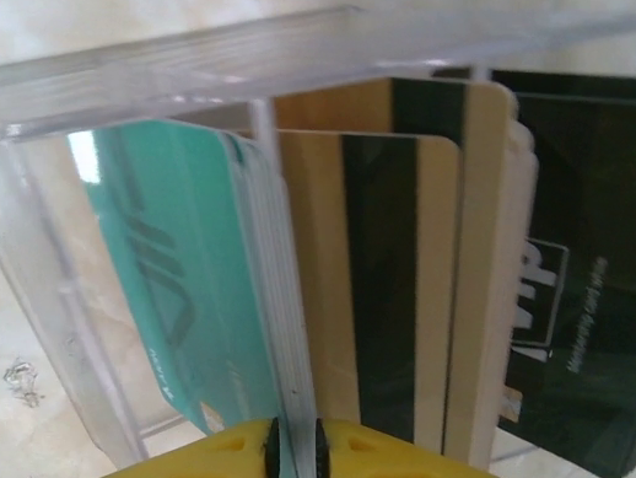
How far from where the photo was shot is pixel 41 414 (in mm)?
127

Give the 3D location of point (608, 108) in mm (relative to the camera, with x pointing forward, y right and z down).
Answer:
(81, 47, -21)

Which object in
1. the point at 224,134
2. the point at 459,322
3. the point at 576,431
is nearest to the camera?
the point at 224,134

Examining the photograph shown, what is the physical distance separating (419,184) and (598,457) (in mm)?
85

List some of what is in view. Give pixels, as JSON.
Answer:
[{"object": "clear rack", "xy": [149, 76]}]

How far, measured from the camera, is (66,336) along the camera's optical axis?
120 millimetres

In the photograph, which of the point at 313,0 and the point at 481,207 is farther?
the point at 313,0

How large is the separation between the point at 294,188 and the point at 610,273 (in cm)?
6.1

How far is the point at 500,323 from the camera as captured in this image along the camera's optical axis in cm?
8.6

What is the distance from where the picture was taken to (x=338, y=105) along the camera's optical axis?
8.0 centimetres

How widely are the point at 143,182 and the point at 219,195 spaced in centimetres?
2.2

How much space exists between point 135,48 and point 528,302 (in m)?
0.10

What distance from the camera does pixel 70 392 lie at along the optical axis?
12.8 centimetres

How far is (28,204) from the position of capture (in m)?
0.10

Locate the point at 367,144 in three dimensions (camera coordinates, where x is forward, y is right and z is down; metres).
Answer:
(0.076, 0.008, -0.015)

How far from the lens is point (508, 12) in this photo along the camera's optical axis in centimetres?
14.2

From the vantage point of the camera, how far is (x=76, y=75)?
97 millimetres

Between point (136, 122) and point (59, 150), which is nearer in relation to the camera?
point (136, 122)
